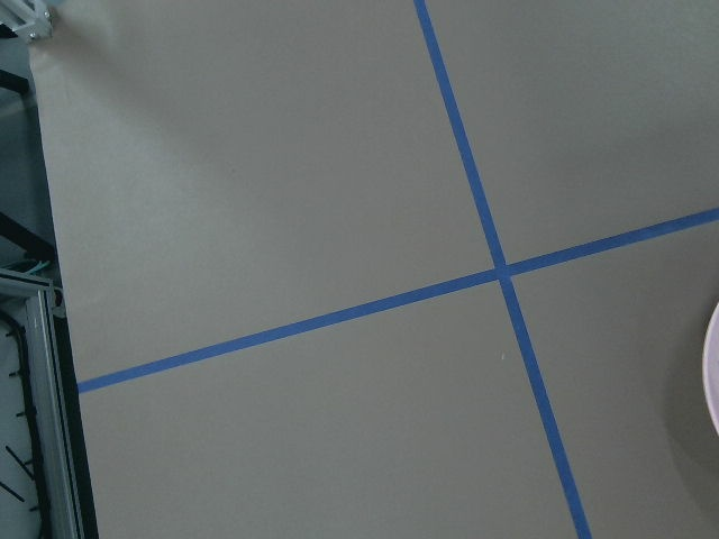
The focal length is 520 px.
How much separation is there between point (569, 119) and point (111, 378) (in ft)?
1.481

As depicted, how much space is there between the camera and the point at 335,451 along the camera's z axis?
0.428 meters

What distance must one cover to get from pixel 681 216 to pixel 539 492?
0.242 meters

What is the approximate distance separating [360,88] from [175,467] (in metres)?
0.365

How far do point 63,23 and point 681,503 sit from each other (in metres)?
0.690

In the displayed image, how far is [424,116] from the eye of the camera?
17.68 inches

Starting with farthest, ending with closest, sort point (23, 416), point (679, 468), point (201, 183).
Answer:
point (23, 416) > point (201, 183) > point (679, 468)

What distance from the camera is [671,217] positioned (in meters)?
0.410

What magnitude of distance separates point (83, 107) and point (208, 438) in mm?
333

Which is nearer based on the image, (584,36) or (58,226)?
(584,36)

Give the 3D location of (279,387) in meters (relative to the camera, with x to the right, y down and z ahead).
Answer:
(-0.068, 0.097, 0.441)

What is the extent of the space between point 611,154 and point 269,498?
397 mm

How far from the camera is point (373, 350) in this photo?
0.433 metres

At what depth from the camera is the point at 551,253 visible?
0.421m

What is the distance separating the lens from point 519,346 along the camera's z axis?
41.6cm

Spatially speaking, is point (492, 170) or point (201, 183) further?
point (201, 183)

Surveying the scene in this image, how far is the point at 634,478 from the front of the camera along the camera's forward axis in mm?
393

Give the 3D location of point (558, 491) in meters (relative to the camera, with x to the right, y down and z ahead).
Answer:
(0.152, 0.168, 0.400)

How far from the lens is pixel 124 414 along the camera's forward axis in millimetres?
457

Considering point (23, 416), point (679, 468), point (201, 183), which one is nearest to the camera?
point (679, 468)

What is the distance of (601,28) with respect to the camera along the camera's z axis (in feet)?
1.426

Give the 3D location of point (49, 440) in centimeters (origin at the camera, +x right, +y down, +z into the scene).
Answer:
(-51.3, 27.9, 86.2)

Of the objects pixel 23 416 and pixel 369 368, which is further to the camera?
pixel 23 416
